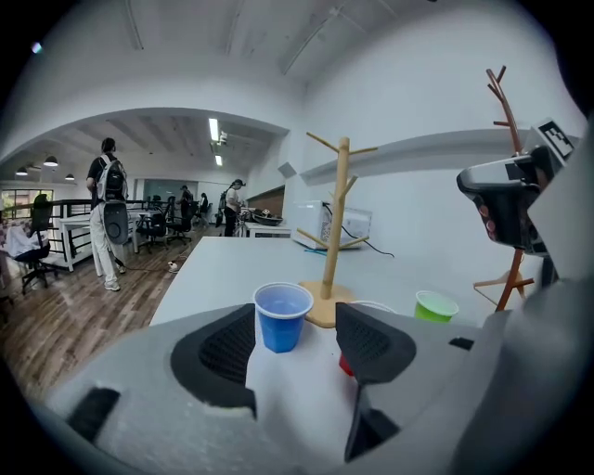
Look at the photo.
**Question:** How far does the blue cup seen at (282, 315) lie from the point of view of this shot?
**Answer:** 0.136 metres

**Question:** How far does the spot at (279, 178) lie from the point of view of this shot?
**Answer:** 2.682 metres

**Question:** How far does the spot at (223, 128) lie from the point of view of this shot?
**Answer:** 2.786 metres

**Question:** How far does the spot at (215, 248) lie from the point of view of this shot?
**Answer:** 0.566 metres

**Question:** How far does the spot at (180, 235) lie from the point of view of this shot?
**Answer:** 3.071 metres

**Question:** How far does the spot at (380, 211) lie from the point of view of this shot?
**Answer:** 0.946 metres

